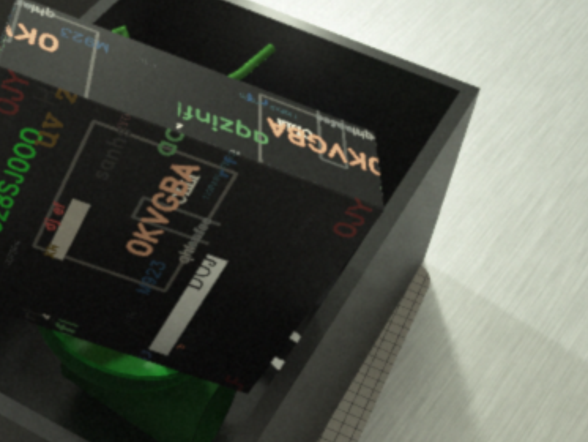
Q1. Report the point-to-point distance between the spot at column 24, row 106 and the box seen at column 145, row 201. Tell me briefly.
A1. Around 3.1 inches, point to point.

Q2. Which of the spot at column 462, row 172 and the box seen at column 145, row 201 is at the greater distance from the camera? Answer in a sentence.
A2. The spot at column 462, row 172 sits farther back.

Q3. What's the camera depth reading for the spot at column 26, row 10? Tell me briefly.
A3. 22.1 inches or so.

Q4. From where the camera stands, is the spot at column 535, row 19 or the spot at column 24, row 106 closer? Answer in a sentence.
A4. The nearer one is the spot at column 24, row 106.

